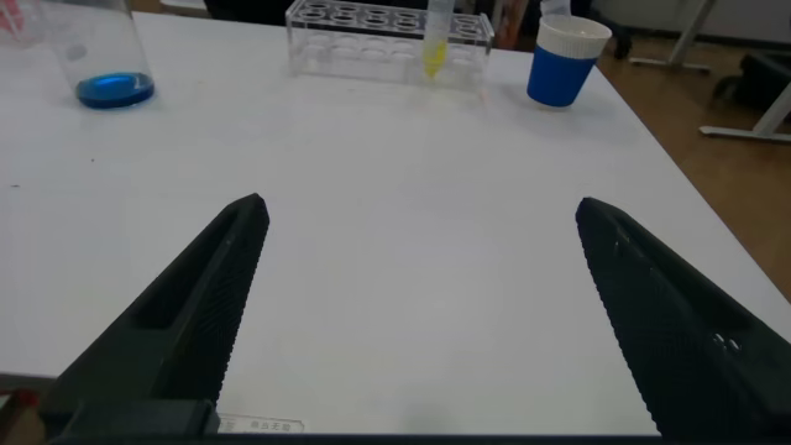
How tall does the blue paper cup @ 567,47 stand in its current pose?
As it sits, the blue paper cup @ 567,47 is 9.3 cm tall.
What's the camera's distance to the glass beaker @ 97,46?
Measured from the camera, the glass beaker @ 97,46 is 37.0 cm away.
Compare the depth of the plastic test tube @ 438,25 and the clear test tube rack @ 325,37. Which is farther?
From the camera's viewpoint, the farther of the plastic test tube @ 438,25 and the clear test tube rack @ 325,37 is the clear test tube rack.
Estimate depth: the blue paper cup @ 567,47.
The blue paper cup @ 567,47 is at a depth of 42.9 cm.
